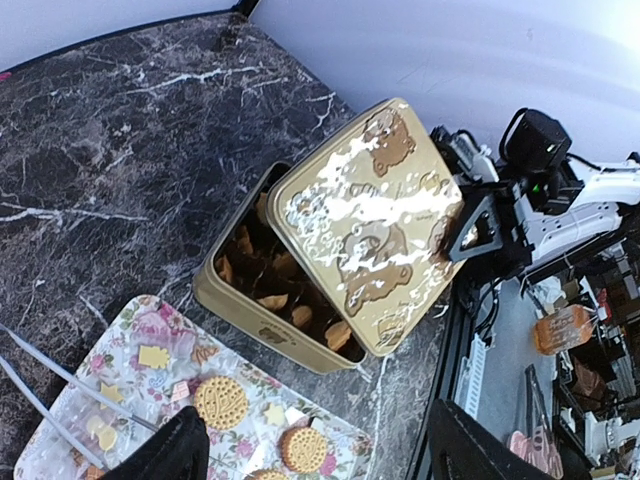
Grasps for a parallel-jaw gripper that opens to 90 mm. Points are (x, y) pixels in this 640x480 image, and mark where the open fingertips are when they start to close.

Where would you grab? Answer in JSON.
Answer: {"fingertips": [[219, 362], [223, 440]]}

